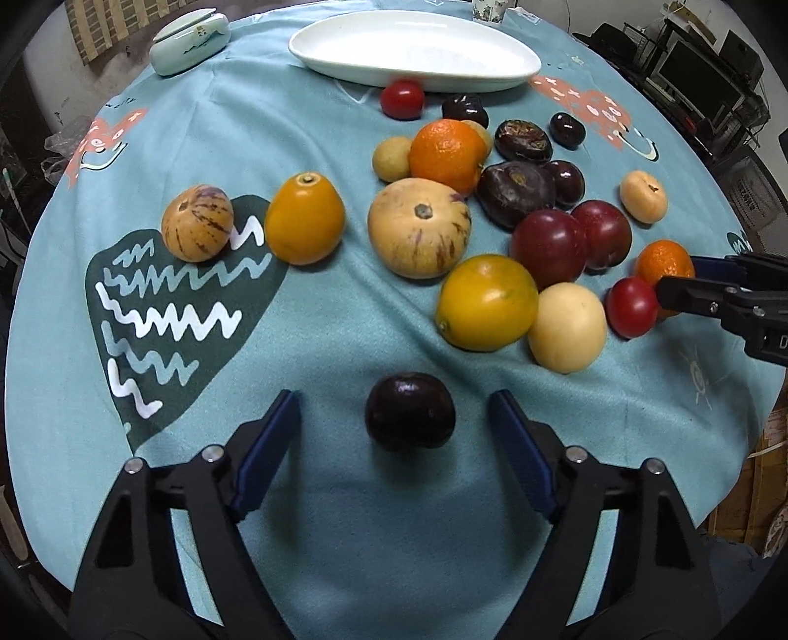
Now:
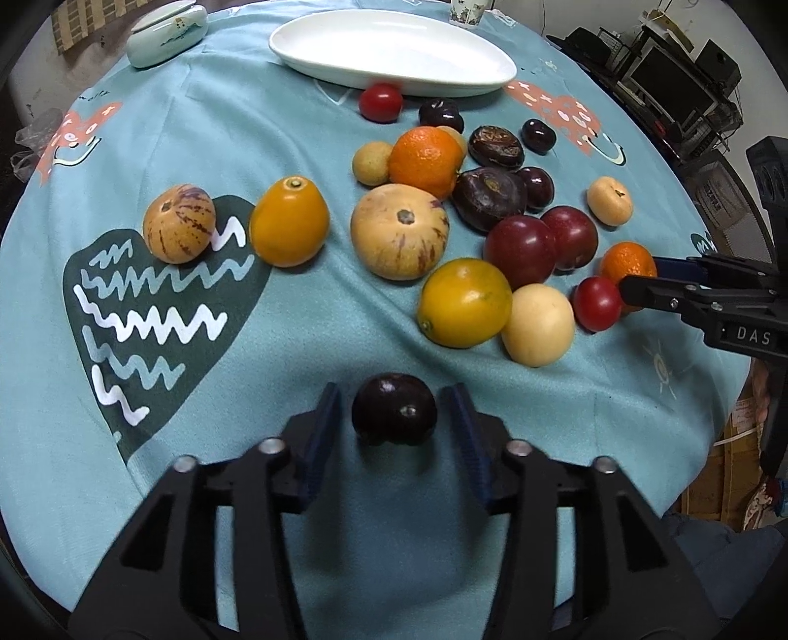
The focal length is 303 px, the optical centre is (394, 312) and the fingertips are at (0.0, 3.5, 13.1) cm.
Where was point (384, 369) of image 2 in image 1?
[399, 370]
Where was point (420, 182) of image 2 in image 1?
[440, 176]
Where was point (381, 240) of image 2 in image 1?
[396, 235]
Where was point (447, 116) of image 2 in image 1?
[470, 111]
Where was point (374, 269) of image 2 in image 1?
[391, 267]
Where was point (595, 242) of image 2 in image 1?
[628, 239]
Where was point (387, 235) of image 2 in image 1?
[403, 230]
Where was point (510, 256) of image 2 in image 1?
[536, 253]
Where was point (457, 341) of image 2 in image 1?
[478, 343]
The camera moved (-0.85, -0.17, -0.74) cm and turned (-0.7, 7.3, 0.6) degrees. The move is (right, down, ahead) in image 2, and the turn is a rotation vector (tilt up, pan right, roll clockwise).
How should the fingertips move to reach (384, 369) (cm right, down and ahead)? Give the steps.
Same point in image 1: (399, 370)
Lens distortion: small
Corrected for the turn = (399, 370) rotated by (0.7, -7.3, -0.6) degrees = (361, 367)
Parallax in x = 361 - 384 = -23 px
Pixels from centre = 361 - 394 = -33 px
Depth = (focal length * move right - pixels from centre * move ahead) / parallax = (303 * (-0.85) - (-33) * (-0.74)) / (-23) = (-257.55 - 24.42) / (-23) = -281.97 / (-23) = 12.3 cm
Right of the camera = (x - centre x) * depth / focal length = (384 - 394) * 12.3 / 303 = -0.4 cm
Down from the camera = (y - centre y) * depth / focal length = (369 - 312) * 12.3 / 303 = 2.3 cm
Offset = (right, down, depth) - fingertips = (-0.4, 2.3, 12.3) - (0.0, 3.5, 13.1) = (-0.4, -1.2, -0.8) cm
Would the fingertips close on that exact spot? maybe
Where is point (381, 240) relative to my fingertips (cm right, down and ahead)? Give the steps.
Same point in image 1: (396, 235)
Lens distortion: small
Corrected for the turn = (396, 235) rotated by (0.7, -7.3, -0.6) degrees = (356, 231)
Parallax in x = 356 - 381 = -25 px
Pixels from centre = 356 - 394 = -38 px
Depth = (focal length * move right - pixels from centre * move ahead) / parallax = (303 * (-0.85) - (-38) * (-0.74)) / (-25) = (-257.55 - 28.12) / (-25) = -285.67 / (-25) = 11.4 cm
Right of the camera = (x - centre x) * depth / focal length = (381 - 394) * 11.4 / 303 = -0.5 cm
Down from the camera = (y - centre y) * depth / focal length = (240 - 312) * 11.4 / 303 = -2.7 cm
Offset = (right, down, depth) - fingertips = (-0.5, -2.7, 11.4) - (0.0, 3.5, 13.1) = (-0.5, -6.2, -1.7) cm
Would the fingertips close on that exact spot? no
